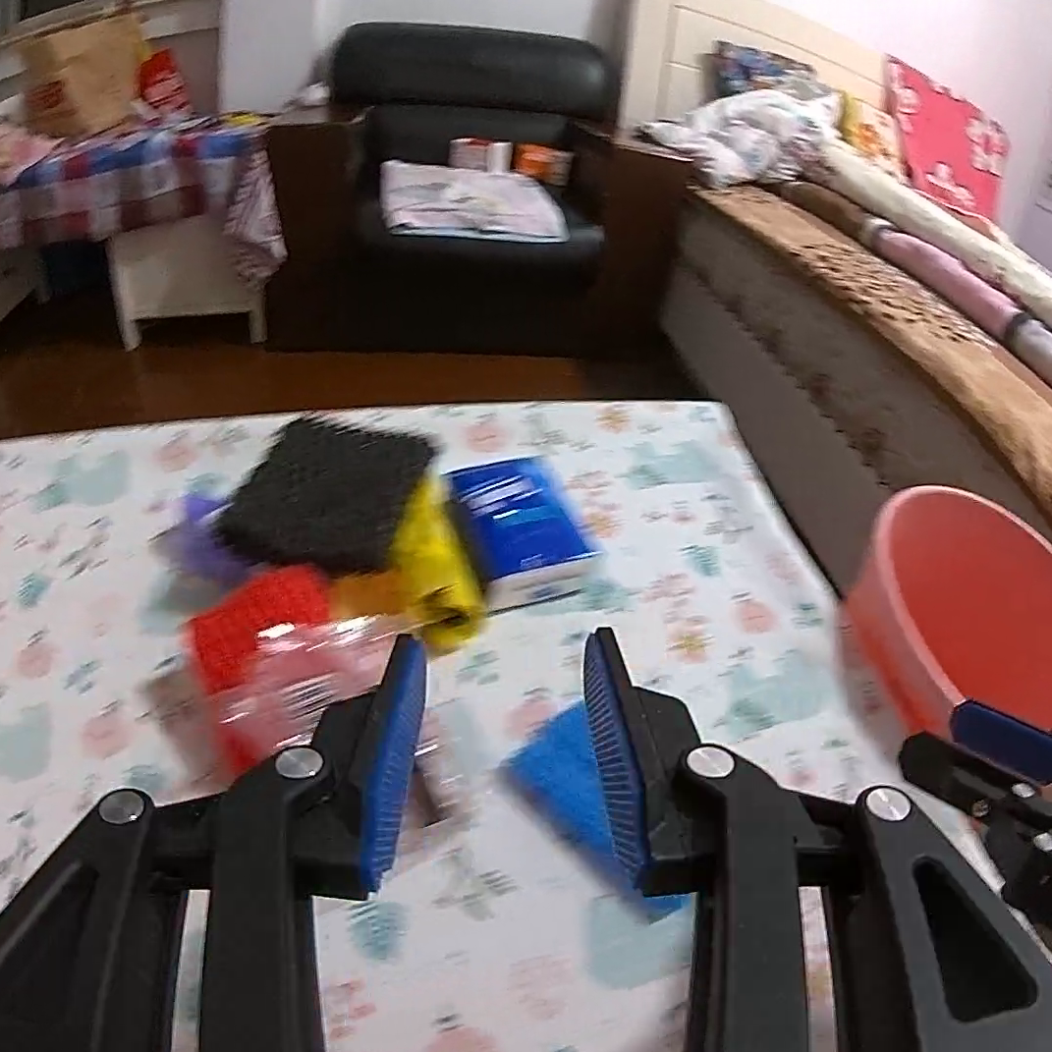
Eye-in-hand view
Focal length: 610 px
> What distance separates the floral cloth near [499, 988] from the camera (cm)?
Somewhere near 15 centimeters.
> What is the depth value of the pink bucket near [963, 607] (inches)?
The camera is 14 inches from the pink bucket near [963, 607].
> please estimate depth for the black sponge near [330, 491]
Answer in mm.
Around 251 millimeters.
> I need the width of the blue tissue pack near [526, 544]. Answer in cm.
It measures about 5 centimeters.
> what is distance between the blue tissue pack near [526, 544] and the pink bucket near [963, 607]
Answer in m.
roughly 0.36 meters
